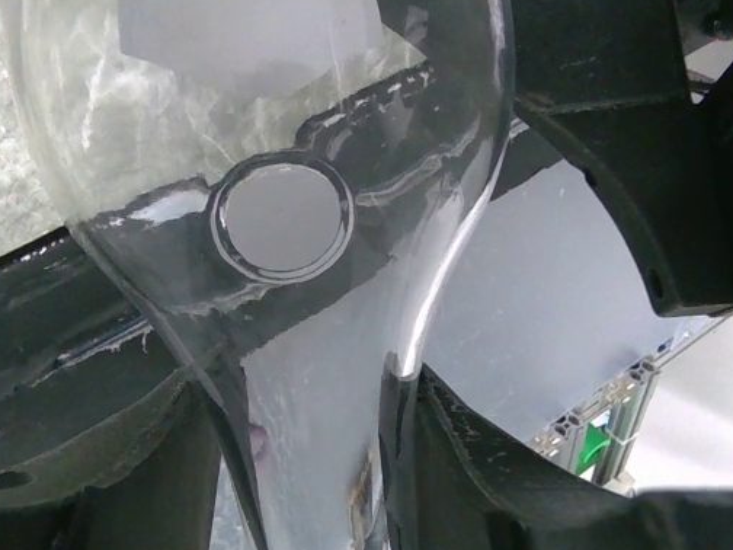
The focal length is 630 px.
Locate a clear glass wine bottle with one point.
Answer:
(282,114)

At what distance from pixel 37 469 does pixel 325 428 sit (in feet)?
0.183

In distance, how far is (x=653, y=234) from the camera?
0.144 m

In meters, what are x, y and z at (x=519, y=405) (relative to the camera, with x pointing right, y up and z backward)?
(0.154, -0.131, -0.635)

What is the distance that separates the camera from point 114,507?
0.233ft

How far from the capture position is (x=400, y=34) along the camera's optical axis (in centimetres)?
15.0

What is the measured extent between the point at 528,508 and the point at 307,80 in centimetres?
11.8

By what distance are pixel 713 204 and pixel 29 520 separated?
0.481 feet

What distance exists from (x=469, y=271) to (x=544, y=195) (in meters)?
0.074

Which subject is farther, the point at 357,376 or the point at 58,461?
the point at 357,376

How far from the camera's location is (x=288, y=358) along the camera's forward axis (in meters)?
0.123

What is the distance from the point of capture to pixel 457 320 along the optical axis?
475 millimetres

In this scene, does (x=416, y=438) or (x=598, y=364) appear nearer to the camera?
(x=416, y=438)

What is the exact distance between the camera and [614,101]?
14.9 centimetres

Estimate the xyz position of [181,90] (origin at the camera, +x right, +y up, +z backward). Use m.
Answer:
(-0.044, 0.043, -0.148)

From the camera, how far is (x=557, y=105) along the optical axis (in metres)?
0.149

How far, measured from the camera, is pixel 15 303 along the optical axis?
0.268 metres

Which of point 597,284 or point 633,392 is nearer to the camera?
point 597,284
